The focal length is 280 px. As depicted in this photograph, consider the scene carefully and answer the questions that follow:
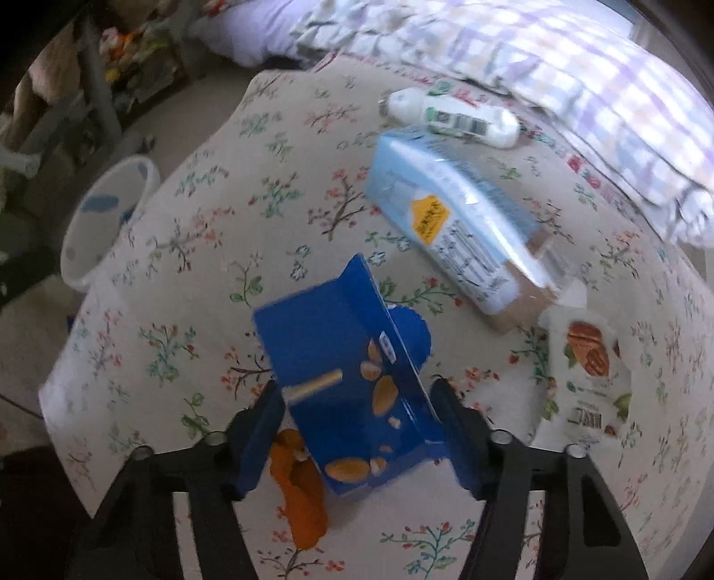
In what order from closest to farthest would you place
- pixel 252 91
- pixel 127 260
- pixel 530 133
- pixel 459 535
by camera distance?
pixel 459 535
pixel 127 260
pixel 530 133
pixel 252 91

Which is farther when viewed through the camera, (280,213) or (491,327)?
(280,213)

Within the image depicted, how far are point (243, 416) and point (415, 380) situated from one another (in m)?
0.064

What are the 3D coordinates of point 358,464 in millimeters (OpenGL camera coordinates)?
(0, -60, -98)

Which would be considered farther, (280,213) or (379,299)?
(280,213)

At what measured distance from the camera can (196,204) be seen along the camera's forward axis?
0.567 ft

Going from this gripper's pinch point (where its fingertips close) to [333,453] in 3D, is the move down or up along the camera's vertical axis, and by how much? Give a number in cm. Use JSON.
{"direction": "down", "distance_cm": 1.8}

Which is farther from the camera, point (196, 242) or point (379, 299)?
point (196, 242)

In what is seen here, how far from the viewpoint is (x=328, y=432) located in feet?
0.331

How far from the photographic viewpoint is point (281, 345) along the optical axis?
0.109m

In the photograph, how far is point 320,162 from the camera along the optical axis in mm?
178

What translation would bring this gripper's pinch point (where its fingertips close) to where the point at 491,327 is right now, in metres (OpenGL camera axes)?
(0.071, 0.029, -0.009)

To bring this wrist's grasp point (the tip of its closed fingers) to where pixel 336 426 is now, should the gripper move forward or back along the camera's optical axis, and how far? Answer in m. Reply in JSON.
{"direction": "back", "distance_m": 0.027}

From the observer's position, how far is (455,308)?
14.2cm

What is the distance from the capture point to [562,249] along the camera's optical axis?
152 millimetres

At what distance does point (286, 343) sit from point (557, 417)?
15.2 centimetres

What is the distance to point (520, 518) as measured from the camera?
42 mm

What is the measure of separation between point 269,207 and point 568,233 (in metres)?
0.217

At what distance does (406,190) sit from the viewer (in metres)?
0.140

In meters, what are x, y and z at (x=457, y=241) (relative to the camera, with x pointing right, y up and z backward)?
(0.051, 0.037, -0.133)

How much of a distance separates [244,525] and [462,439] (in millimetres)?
126

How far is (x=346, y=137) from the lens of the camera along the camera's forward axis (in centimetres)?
18.6

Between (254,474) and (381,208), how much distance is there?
153mm

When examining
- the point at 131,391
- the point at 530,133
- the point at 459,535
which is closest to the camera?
the point at 459,535

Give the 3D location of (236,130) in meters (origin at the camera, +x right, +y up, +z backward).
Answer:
(-0.117, 0.176, -0.201)

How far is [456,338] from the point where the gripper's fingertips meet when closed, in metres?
0.056
